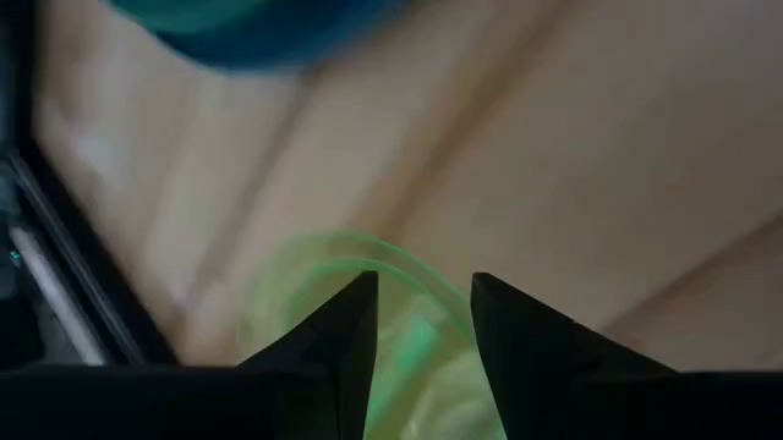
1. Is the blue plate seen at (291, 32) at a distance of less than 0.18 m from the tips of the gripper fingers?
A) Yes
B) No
A
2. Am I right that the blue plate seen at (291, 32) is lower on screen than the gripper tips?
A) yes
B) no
B
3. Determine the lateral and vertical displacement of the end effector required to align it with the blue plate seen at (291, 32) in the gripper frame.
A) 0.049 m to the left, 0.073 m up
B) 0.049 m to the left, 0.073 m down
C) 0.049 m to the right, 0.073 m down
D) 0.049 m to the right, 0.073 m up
A
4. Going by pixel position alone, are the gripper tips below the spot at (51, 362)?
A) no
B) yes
A
